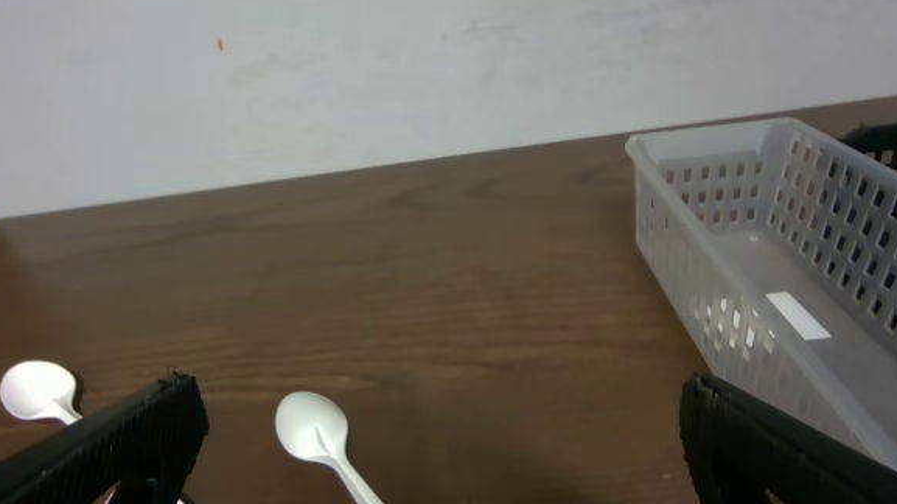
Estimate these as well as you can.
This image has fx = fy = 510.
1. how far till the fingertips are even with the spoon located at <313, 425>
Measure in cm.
The approach depth from the fingertips to the spoon located at <313, 425> is about 14.2 cm.
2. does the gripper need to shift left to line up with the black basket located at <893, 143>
No.
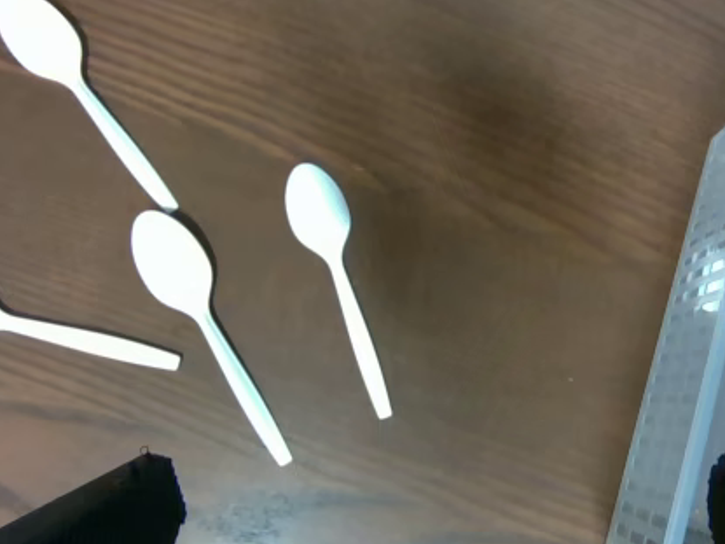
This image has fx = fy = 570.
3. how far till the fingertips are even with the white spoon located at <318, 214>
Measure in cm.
The approach depth from the fingertips to the white spoon located at <318, 214> is about 27.1 cm.
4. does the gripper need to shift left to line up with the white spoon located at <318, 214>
Yes.
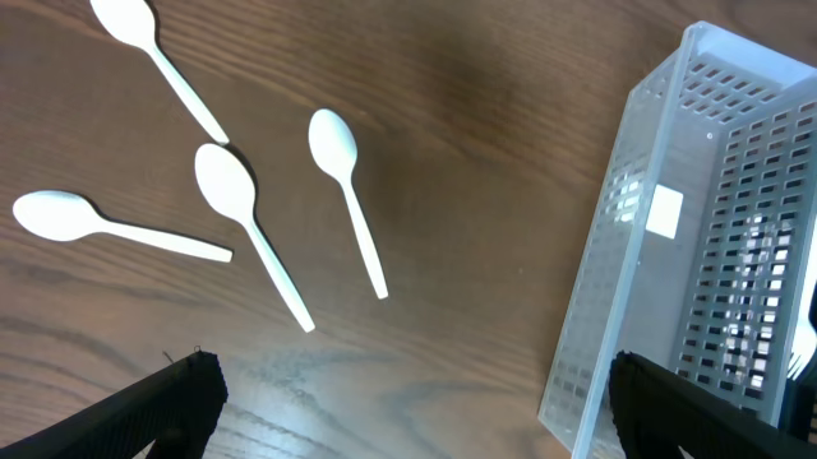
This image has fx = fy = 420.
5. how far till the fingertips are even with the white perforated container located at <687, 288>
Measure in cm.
The approach depth from the fingertips to the white perforated container located at <687, 288> is about 24.2 cm.
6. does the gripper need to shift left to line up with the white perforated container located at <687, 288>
No.
